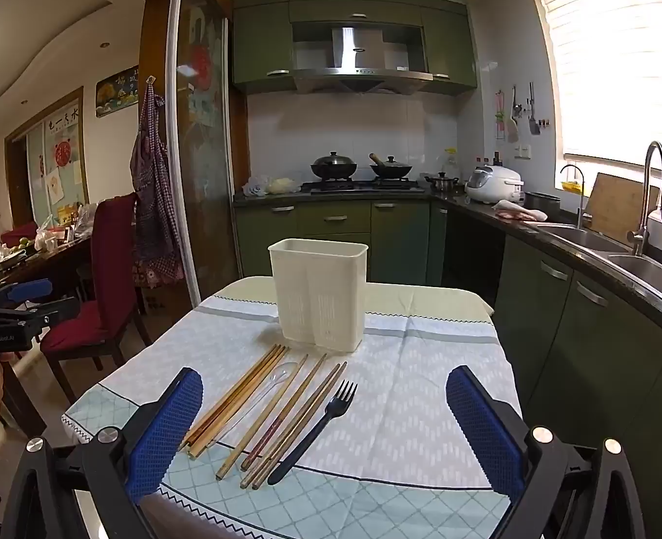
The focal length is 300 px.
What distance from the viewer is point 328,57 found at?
6.535 feet

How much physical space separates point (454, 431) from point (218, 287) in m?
1.533

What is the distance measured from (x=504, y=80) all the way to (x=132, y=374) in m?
2.386

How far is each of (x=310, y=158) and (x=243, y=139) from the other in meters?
0.553

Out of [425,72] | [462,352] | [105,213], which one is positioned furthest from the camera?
[425,72]

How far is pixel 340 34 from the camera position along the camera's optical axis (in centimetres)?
169.4

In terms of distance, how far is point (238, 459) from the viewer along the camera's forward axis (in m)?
0.269

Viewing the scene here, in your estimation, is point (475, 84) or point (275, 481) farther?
point (475, 84)

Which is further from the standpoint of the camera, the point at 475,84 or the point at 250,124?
the point at 250,124

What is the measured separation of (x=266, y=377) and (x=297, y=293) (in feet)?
0.442

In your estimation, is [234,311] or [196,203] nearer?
[234,311]

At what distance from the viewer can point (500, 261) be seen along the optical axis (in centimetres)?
109.4

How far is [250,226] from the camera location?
1.905 m

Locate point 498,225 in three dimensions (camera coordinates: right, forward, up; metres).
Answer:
(0.679, 1.074, 0.187)

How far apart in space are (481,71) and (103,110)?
324.5 cm

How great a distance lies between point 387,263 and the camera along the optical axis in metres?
2.031

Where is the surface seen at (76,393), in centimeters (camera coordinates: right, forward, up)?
(-148.6, 116.3, -69.5)

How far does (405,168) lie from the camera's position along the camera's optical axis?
200.5cm

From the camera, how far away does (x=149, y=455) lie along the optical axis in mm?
63

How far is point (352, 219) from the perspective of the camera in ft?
6.276

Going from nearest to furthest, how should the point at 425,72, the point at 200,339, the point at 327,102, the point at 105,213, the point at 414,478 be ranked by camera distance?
the point at 414,478 < the point at 200,339 < the point at 105,213 < the point at 425,72 < the point at 327,102

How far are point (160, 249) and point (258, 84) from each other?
53.86 inches

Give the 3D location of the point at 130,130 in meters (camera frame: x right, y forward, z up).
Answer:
(-1.810, 2.086, 1.318)
